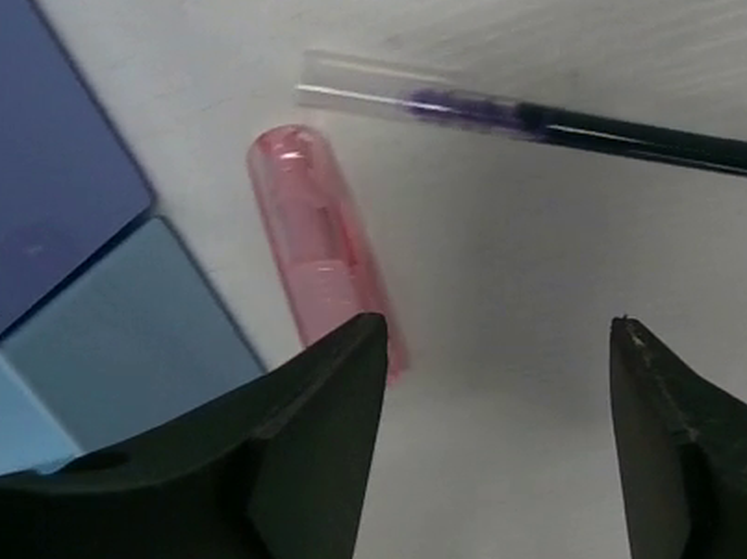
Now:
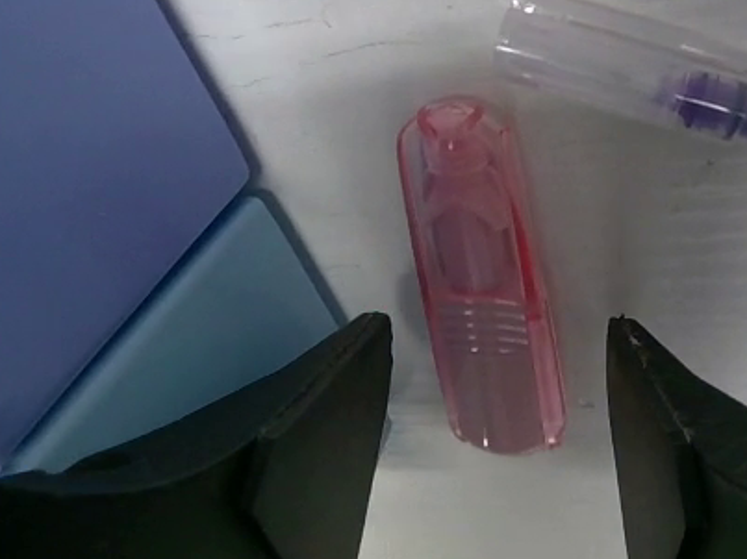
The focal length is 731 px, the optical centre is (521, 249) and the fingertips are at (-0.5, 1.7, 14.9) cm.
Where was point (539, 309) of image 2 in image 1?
[358, 265]
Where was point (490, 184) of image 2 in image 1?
[311, 179]
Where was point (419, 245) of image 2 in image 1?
[272, 231]
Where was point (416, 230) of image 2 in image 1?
[267, 221]
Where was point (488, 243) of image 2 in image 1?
[316, 222]
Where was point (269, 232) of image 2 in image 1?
[164, 242]
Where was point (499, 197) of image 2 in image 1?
[319, 188]
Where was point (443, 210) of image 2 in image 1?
[283, 202]
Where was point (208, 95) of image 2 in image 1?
[118, 147]
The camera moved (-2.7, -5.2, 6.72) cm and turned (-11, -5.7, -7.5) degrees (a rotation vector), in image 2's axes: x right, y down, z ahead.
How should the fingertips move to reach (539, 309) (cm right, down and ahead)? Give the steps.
Same point in image 1: (358, 265)
Lens distortion: small
Without the rotation = (358, 265) rotated by (11, 5.7, 7.5) degrees = (439, 108)
Shift in y = 108 - 309 = -201 px
Pixels from centre = 108 - 249 = -141 px
Depth = (focal length * move down - pixels from centre * move ahead) / shift = (731 * (-5.2) - (-141) * 6.72) / (-201) = (-3801.2 - (-947.52)) / (-201) = -2853.68 / (-201) = 14.2 cm
Right of the camera = (x - centre x) * depth / focal length = (539 - 521) * 14.2 / 731 = 0.3 cm
Down from the camera = (y - centre y) * depth / focal length = (309 - 249) * 14.2 / 731 = 1.2 cm
From the fingertips = (right, down, depth) - fingertips = (0.3, 1.2, 14.2) - (-0.5, 1.7, 14.9) = (0.8, -0.5, -0.7) cm
Between the fingers? yes
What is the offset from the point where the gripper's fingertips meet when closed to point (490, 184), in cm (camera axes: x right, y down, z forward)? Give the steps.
Same point in image 1: (311, 179)
Lens distortion: small
Without the rotation = (311, 179) rotated by (11, 5.7, 7.5) degrees = (401, 13)
Shift in y = 13 - 184 = -171 px
Pixels from centre = 13 - 249 = -236 px
Depth = (focal length * move down - pixels from centre * move ahead) / shift = (731 * (-5.2) - (-236) * 6.72) / (-171) = (-3801.2 - (-1585.92)) / (-171) = -2215.28 / (-171) = 13.0 cm
Right of the camera = (x - centre x) * depth / focal length = (490 - 521) * 13.0 / 731 = -0.6 cm
Down from the camera = (y - centre y) * depth / focal length = (184 - 249) * 13.0 / 731 = -1.2 cm
From the fingertips = (right, down, depth) - fingertips = (-0.6, -1.2, 13.0) - (-0.5, 1.7, 14.9) = (-0.1, -2.9, -1.9) cm
Between the fingers? no
